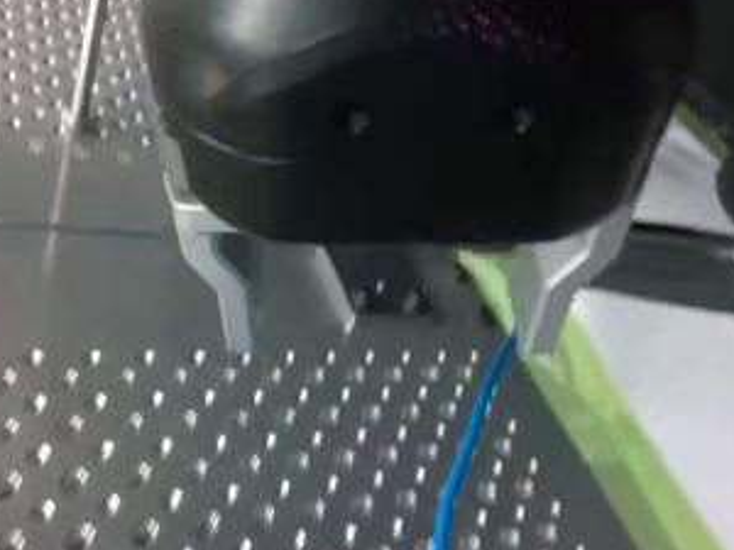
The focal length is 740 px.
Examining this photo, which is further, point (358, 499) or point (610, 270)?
point (610, 270)

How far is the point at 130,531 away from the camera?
229 mm

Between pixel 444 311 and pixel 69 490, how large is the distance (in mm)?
206

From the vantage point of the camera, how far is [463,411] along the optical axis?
33.3cm

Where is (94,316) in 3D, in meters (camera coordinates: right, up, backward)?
(-0.106, -0.016, -0.284)

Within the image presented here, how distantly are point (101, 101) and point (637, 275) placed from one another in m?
0.352

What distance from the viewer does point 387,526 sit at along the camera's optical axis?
0.272 m

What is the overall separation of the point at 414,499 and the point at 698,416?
20.5cm

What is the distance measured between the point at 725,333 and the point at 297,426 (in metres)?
0.334

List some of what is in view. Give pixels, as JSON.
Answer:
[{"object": "cable", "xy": [468, 453]}]

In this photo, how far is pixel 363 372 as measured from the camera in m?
0.325

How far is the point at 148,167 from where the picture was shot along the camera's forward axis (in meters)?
0.364

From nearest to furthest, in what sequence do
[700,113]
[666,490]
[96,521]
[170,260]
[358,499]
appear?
1. [96,521]
2. [358,499]
3. [170,260]
4. [666,490]
5. [700,113]

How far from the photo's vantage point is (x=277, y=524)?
0.832 ft

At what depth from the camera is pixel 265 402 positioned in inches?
11.39

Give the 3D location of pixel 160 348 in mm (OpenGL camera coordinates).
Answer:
(-81, -29, -287)

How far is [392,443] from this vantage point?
0.991 ft

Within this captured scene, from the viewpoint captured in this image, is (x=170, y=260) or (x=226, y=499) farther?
(x=170, y=260)
